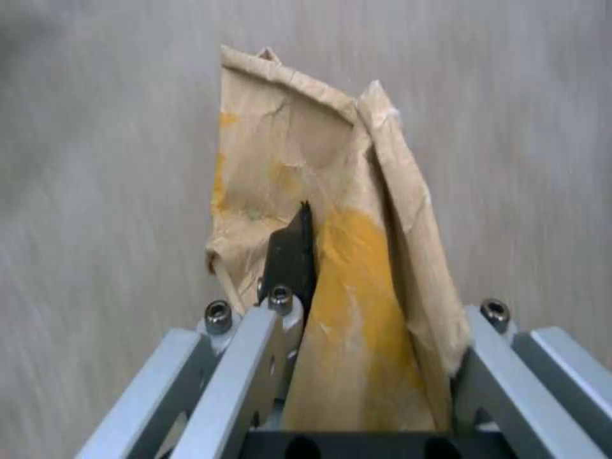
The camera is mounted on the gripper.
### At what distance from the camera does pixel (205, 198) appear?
276 mm.

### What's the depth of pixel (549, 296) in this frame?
248 mm.

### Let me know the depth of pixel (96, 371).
205 mm.

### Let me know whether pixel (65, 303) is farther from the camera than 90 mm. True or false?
True.

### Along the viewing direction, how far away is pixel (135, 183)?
278 mm.

